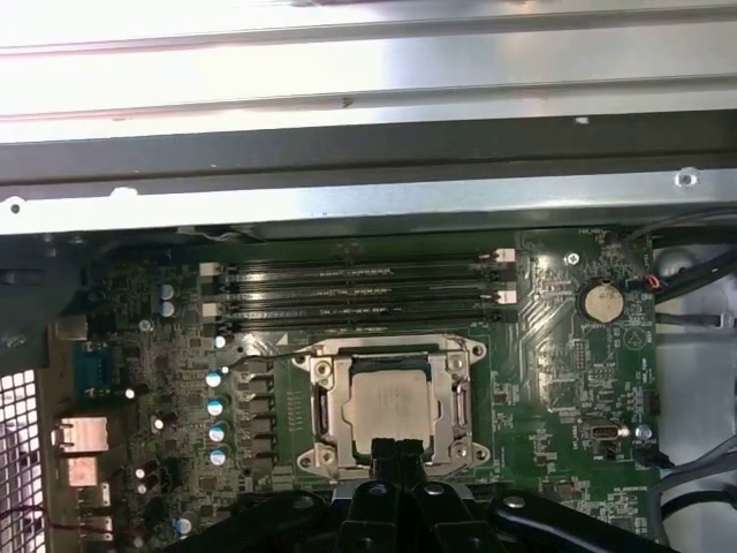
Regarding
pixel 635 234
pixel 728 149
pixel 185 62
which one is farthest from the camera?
pixel 185 62

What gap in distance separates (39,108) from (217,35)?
0.374 feet

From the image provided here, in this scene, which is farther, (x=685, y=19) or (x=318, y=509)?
(x=685, y=19)

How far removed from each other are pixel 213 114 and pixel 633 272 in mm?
253

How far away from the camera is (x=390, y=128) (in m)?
0.092

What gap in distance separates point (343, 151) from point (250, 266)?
161 mm

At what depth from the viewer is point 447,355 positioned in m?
0.237

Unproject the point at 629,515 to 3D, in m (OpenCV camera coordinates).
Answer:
(0.143, 0.126, 0.244)

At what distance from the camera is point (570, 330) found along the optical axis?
242mm

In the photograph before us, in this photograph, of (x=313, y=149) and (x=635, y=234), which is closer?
(x=313, y=149)

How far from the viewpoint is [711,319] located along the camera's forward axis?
25.5 cm

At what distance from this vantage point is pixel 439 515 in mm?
101

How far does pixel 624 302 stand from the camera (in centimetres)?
24.1

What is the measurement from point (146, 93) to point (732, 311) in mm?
360

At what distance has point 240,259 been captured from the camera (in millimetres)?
242

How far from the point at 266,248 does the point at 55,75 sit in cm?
16.8

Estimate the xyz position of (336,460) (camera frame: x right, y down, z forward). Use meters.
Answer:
(-0.015, 0.094, 0.240)

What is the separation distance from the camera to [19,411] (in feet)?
0.649

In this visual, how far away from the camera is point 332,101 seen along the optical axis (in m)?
0.271

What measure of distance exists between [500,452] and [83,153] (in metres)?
0.231

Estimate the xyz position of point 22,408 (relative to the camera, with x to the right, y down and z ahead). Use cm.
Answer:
(-15.1, 5.6, 19.9)

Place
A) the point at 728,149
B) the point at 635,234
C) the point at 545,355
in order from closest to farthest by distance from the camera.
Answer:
1. the point at 728,149
2. the point at 635,234
3. the point at 545,355
